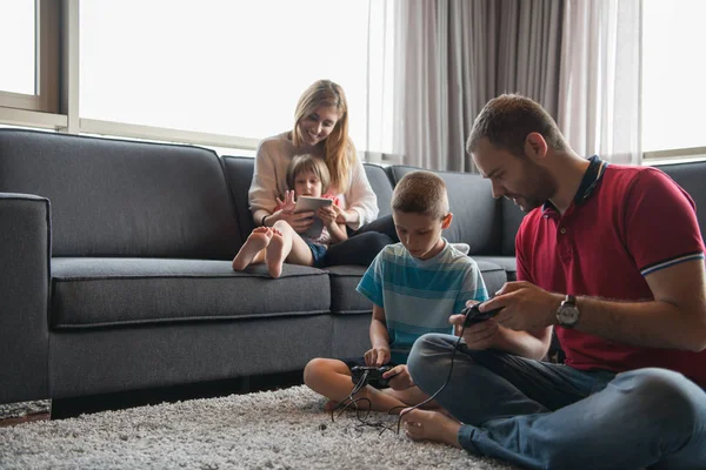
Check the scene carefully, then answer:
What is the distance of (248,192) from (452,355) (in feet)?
5.10

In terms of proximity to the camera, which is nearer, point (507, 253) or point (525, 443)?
point (525, 443)

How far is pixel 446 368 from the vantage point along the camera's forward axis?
1.48m

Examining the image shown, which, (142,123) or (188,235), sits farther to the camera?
(142,123)

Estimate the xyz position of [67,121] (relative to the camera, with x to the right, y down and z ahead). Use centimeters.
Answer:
(-127, -51, 313)

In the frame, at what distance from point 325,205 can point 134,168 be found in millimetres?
730

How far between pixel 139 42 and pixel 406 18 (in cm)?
163

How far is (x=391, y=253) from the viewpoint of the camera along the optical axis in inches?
74.3

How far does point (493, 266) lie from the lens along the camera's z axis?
2715 millimetres

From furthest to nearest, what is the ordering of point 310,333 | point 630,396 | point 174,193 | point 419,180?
point 174,193 > point 310,333 > point 419,180 > point 630,396

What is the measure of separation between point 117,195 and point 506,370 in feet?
5.42

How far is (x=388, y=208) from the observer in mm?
3230

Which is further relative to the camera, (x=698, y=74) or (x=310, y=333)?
(x=698, y=74)

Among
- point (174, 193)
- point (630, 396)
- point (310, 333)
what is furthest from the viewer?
point (174, 193)

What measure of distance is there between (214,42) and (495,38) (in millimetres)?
2001

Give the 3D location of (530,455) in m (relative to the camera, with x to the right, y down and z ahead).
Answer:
(0.32, 0.40, 1.27)

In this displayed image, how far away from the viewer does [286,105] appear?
3936 mm

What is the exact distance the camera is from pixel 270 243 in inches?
86.4

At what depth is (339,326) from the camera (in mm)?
2354

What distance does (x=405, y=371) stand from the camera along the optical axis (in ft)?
5.49

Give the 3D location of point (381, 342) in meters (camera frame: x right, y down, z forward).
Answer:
(0.07, 0.27, 1.79)

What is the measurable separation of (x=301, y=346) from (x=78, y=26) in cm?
190

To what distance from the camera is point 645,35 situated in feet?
13.1
